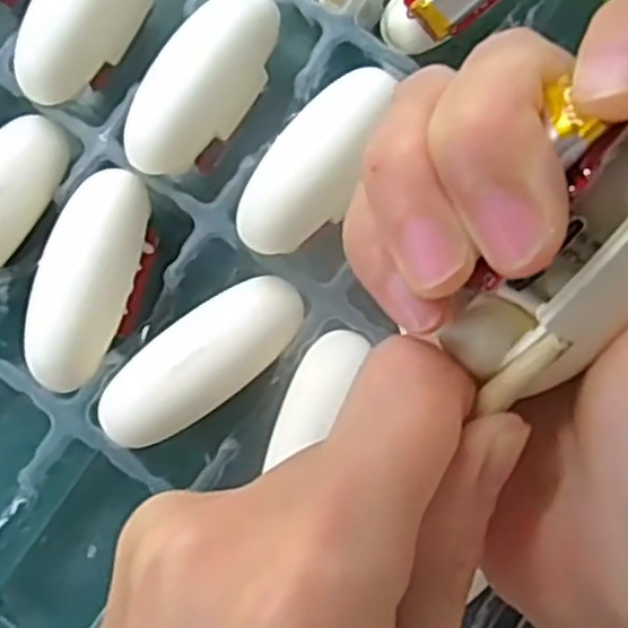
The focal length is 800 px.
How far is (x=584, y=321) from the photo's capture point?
0.12m

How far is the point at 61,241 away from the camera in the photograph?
0.24 meters

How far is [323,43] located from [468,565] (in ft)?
0.53

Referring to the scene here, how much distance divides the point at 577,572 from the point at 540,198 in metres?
0.07

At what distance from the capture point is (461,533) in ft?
0.41

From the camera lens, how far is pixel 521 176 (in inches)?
4.13

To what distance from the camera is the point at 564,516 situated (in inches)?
5.25

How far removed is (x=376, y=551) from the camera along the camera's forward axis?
0.12 meters

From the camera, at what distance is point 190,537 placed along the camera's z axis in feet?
0.40

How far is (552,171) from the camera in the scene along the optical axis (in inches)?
4.15

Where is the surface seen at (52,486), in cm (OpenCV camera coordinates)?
(-8.0, 5.2, 25.9)

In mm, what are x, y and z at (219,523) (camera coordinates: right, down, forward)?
(-14, 31, 125)

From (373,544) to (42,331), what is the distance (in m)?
0.15

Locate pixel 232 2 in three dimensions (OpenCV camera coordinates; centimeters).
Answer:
(-2.5, -9.7, 23.8)

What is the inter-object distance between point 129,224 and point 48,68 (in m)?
0.05

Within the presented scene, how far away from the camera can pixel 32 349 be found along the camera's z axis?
0.24 metres
